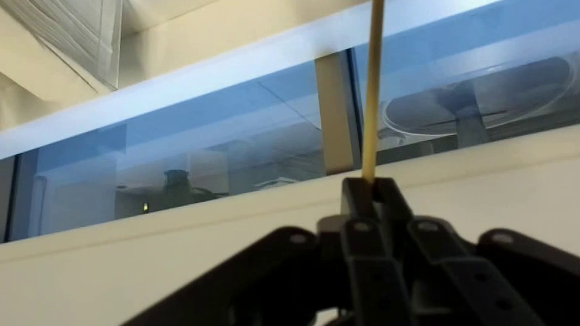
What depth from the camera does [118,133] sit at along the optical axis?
1067 mm

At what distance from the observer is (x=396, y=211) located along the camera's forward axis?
0.463 ft

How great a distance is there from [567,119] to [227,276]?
1.394 metres

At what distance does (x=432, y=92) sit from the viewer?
1083mm

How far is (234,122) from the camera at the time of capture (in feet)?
3.244

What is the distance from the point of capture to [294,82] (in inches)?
33.27

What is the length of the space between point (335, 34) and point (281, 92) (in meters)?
0.224

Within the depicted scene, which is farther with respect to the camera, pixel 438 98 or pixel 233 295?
pixel 438 98

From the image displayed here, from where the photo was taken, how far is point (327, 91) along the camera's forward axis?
2.417ft

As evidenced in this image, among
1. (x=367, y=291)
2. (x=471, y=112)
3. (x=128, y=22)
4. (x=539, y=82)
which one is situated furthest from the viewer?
(x=471, y=112)

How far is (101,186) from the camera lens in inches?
51.00

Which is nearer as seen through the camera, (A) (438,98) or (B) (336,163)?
(B) (336,163)

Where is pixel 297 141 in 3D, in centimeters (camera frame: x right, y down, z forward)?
(1.8, -5.1, 105.2)

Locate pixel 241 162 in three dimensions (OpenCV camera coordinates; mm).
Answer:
(-135, -3, 1241)

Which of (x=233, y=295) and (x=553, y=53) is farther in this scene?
(x=553, y=53)

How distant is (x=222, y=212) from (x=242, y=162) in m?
0.518

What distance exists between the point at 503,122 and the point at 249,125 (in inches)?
28.61

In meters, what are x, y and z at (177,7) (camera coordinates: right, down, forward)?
(-0.186, -0.257, 0.744)

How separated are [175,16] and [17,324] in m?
0.662

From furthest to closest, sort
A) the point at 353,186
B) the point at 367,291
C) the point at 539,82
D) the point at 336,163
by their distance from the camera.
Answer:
the point at 539,82 > the point at 336,163 > the point at 353,186 > the point at 367,291

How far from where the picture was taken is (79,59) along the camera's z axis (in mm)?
580

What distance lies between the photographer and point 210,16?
73.3 centimetres

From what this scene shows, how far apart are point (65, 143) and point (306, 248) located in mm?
1165
